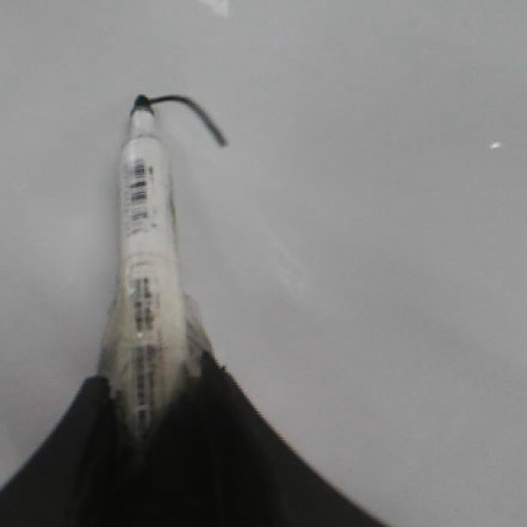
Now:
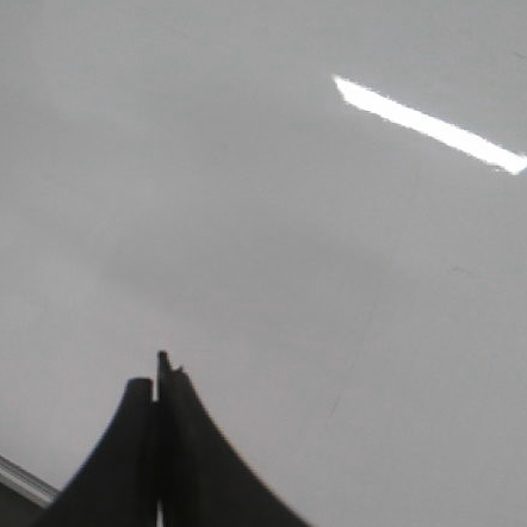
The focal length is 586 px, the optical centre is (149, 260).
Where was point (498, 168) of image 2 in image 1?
out of view
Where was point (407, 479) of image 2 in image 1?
out of view
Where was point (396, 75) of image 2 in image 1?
out of view
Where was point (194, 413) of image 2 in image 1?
on the gripper
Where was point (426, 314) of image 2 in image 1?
out of view
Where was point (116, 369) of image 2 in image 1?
out of view
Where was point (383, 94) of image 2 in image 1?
out of view
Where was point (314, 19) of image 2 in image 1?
out of view
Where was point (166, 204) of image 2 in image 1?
out of view
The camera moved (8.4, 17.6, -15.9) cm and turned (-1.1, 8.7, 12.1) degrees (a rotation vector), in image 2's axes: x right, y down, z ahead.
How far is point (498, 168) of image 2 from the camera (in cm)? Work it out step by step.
In image 1: out of view, so can't triangulate
Estimated depth ≈ 28.1 cm
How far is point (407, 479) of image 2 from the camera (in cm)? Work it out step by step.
In image 1: out of view, so can't triangulate
Estimated depth ≈ 32.7 cm
